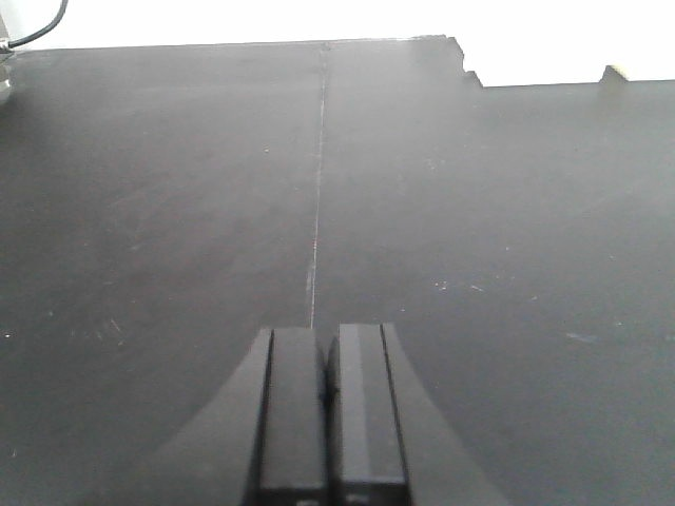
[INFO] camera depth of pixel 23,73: 0.69 m.
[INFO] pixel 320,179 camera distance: 0.44 m.
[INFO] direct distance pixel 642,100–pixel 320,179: 0.35 m.
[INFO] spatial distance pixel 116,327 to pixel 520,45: 0.47 m.
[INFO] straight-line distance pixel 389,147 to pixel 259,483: 0.43 m.
